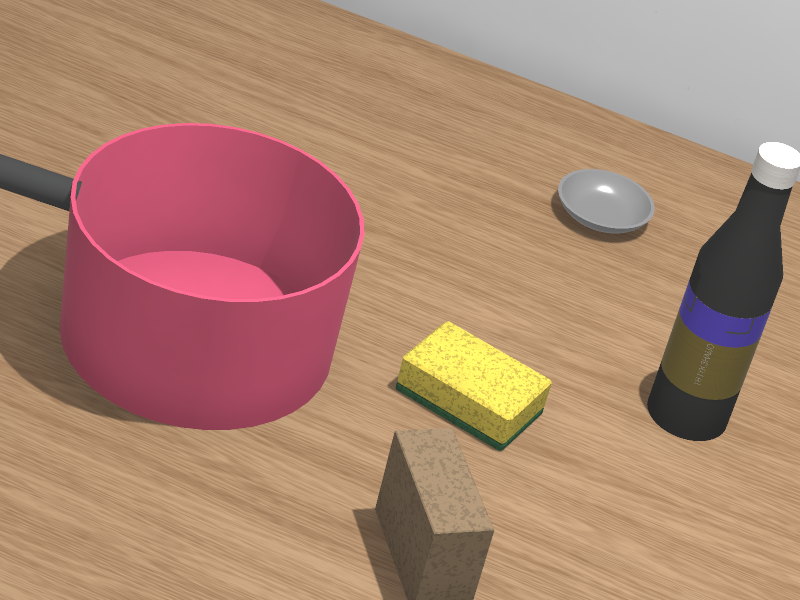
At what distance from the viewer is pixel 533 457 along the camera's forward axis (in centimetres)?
149.9

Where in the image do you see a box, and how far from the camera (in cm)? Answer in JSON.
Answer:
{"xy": [433, 516], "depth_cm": 132.8}

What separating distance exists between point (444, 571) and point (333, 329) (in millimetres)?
212

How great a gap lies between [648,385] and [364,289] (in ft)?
0.73

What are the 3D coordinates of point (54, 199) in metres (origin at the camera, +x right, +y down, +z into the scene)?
(-0.232, -0.068, 1.450)

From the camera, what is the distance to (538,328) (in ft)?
5.30

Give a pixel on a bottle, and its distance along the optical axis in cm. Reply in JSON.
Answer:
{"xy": [726, 305], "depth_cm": 147.1}

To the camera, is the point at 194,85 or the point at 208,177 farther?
the point at 194,85

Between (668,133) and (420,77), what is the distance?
21.9 cm

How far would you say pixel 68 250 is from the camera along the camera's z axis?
1455mm

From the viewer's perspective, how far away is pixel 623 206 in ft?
5.75

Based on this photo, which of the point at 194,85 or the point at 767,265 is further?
the point at 194,85

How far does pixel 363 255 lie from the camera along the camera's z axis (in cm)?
164.4

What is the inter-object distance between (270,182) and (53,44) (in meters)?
0.33

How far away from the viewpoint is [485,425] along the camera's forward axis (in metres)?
1.49

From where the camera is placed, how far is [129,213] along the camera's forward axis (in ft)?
5.10

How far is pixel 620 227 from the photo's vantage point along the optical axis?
170.5 cm

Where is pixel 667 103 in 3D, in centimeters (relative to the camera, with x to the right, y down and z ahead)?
(22.9, -16.8, 184.9)

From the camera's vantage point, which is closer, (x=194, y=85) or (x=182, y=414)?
(x=182, y=414)
